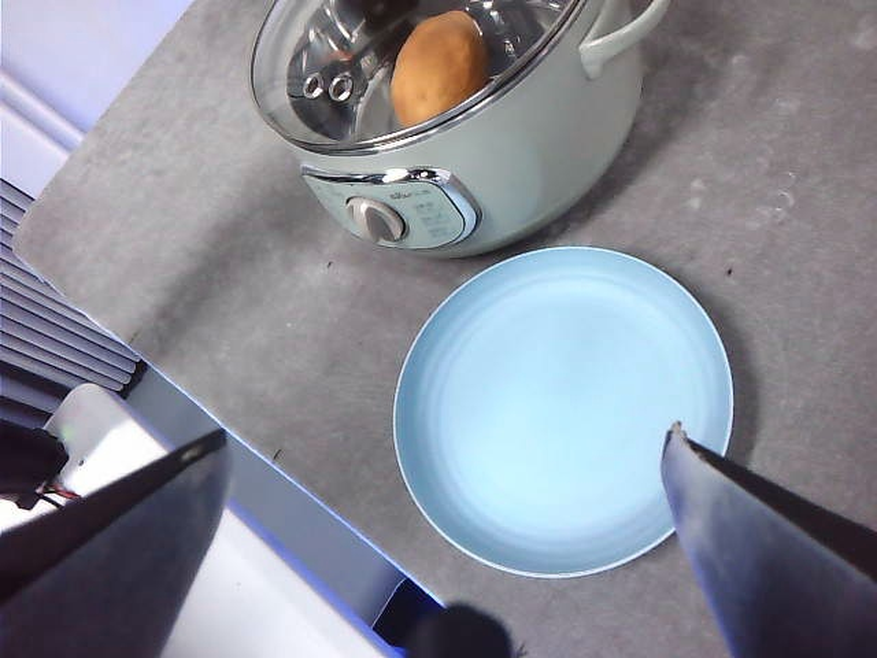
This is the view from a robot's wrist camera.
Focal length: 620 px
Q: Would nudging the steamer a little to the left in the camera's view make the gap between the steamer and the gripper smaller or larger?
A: smaller
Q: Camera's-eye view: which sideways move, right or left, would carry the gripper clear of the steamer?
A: left
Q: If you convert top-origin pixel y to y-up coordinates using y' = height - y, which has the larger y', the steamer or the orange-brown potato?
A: the orange-brown potato
